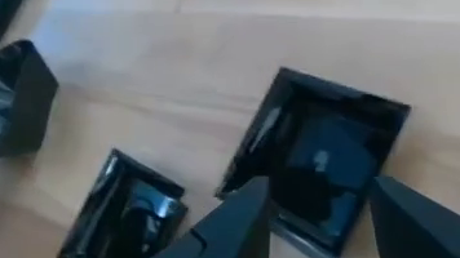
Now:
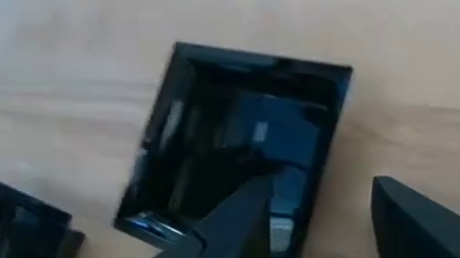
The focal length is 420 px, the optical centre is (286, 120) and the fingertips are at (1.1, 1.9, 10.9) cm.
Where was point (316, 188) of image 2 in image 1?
[367, 191]
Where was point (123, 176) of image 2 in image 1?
[225, 166]
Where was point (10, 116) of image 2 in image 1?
[143, 112]
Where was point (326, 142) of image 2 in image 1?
[382, 158]
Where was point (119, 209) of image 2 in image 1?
[220, 191]
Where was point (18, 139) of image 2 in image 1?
[147, 130]
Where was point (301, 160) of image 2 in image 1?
[363, 170]
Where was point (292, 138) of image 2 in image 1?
[358, 153]
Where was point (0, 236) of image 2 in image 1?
[125, 202]
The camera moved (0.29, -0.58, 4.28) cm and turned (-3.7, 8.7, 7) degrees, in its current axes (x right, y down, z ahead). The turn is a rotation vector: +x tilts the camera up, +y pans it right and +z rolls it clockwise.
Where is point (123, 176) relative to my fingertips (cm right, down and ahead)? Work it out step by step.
In image 1: (225, 166)
Lens distortion: small
Without the rotation = (225, 166) rotated by (3.7, -8.7, -7) degrees = (163, 151)
Disparity in x = 163 - 123 = 40 px
Pixels from centre = 163 - 286 = -123 px
Depth = (focal length * move right - pixels from centre * move ahead) / disparity = (420 * 0.29 - (-123) * 4.28) / 40 = (121.8 - (-526.44)) / 40 = 648.24 / 40 = 16.2 cm
Right of the camera = (x - centre x) * depth / focal length = (123 - 286) * 16.2 / 420 = -6.3 cm
Down from the camera = (y - centre y) * depth / focal length = (176 - 120) * 16.2 / 420 = 2.2 cm
Offset = (right, down, depth) - fingertips = (-6.3, 2.2, 16.2) - (1.1, 1.9, 10.9) = (-7.4, 0.3, 5.3) cm
Would closing now pinch that exact spot? no
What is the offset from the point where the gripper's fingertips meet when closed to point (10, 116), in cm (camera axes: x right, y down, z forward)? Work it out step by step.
In image 1: (143, 112)
Lens distortion: small
Without the rotation = (143, 112) rotated by (3.7, -8.7, -7) degrees = (65, 106)
Disparity in x = 65 - 10 = 55 px
Pixels from centre = 65 - 286 = -221 px
Depth = (focal length * move right - pixels from centre * move ahead) / disparity = (420 * 0.29 - (-221) * 4.28) / 55 = (121.8 - (-945.88)) / 55 = 1067.68 / 55 = 19.4 cm
Right of the camera ~ -12.9 cm
Down from the camera ~ -0.2 cm
Offset = (right, down, depth) - fingertips = (-12.9, -0.2, 19.4) - (1.1, 1.9, 10.9) = (-14.0, -2.1, 8.5) cm
Would closing now pinch that exact spot? no
